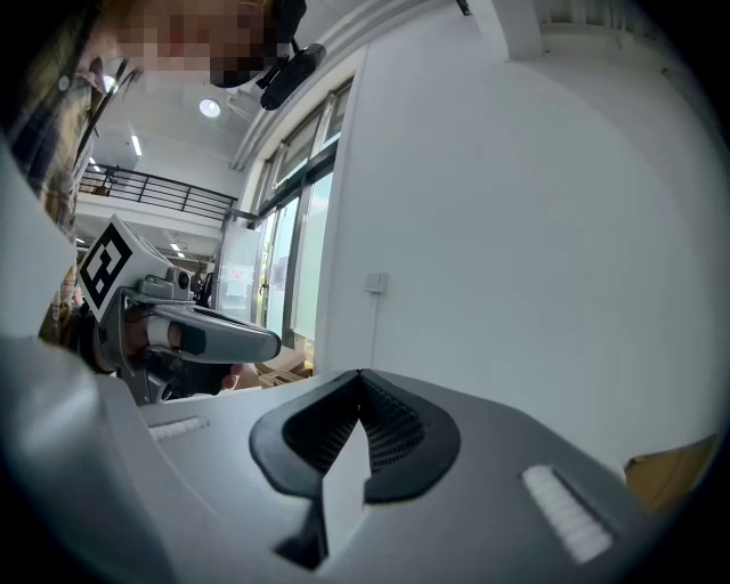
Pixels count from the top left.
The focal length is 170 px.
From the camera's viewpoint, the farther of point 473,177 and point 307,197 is point 307,197.
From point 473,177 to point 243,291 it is 10.8 feet.
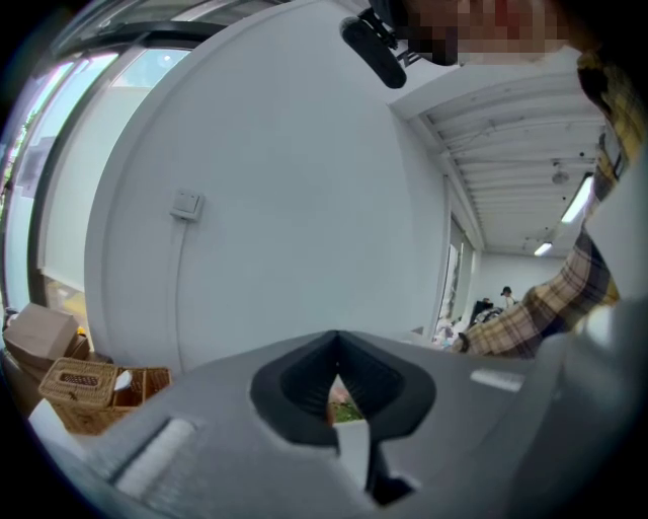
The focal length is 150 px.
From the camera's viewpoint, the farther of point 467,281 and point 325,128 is point 467,281.
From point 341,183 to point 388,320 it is 2.9 feet.
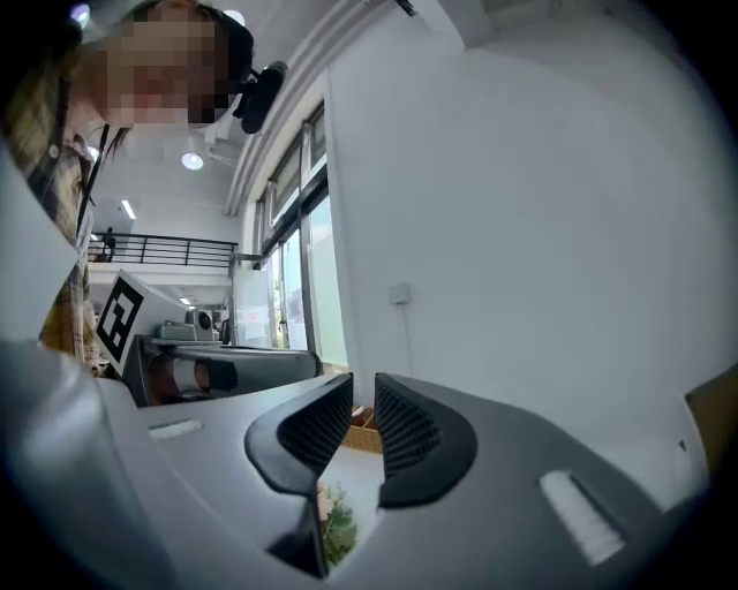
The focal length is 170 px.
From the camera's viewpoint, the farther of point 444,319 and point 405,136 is point 405,136.
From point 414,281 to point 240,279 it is 9.9 feet.
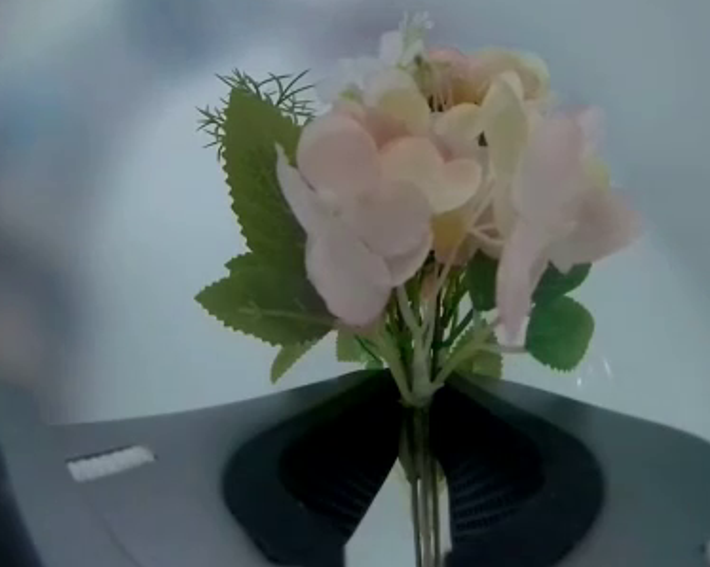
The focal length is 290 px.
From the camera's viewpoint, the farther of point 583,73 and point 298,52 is point 298,52.
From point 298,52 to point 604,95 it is 1.6 feet.
